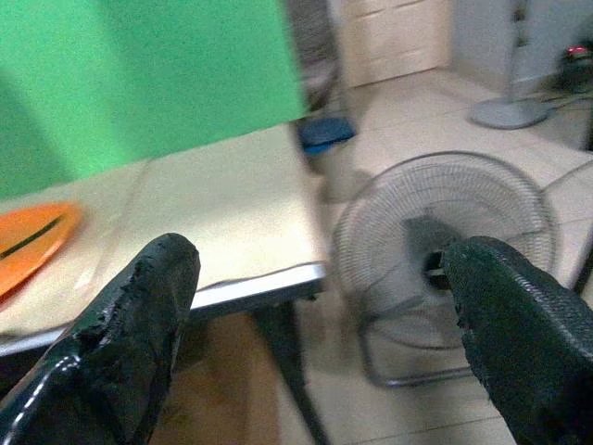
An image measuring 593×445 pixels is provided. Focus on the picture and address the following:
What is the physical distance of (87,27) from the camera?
498mm

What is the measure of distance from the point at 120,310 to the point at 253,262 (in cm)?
26.1

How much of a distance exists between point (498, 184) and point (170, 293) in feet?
2.57

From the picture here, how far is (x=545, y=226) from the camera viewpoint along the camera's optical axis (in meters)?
0.73

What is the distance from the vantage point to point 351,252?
0.88 metres

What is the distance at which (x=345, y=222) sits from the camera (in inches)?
32.91

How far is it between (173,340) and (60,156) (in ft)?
2.06

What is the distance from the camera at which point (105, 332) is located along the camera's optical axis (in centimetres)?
6.1

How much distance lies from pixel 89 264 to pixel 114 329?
14.69 inches

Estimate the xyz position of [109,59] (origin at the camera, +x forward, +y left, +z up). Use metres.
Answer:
(0.521, 0.260, 0.221)

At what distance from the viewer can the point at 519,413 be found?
0.230 ft

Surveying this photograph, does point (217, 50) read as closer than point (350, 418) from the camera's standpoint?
Yes

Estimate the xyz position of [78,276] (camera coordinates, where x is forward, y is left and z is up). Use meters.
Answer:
(0.373, 0.217, -0.058)

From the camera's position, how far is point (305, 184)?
0.43 metres

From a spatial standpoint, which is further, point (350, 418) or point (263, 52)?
point (350, 418)

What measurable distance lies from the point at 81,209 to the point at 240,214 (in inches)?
10.23

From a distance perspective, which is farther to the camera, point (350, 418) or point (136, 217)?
point (350, 418)

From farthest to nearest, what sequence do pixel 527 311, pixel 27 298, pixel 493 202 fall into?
pixel 493 202 → pixel 27 298 → pixel 527 311

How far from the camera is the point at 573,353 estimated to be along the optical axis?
58 millimetres

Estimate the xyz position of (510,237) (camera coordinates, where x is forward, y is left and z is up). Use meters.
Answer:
(0.777, -0.444, -0.040)

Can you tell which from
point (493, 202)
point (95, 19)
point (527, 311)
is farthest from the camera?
point (493, 202)

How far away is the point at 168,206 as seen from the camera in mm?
455

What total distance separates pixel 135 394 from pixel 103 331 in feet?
0.04
